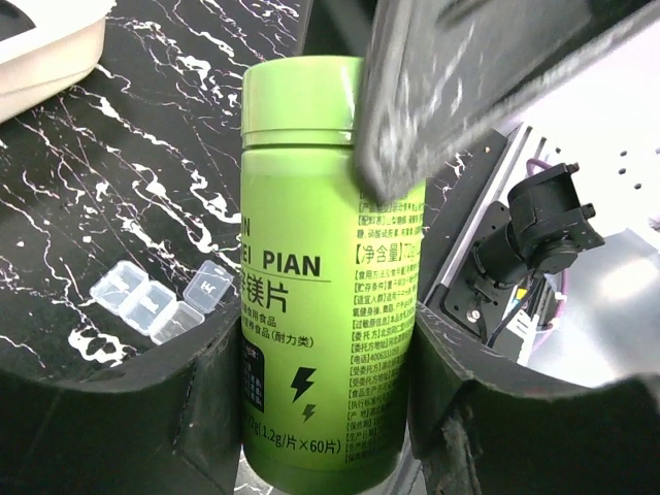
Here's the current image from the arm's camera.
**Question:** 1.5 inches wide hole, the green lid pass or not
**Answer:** Yes.

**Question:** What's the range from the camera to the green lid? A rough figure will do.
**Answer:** Somewhere near 3 inches.

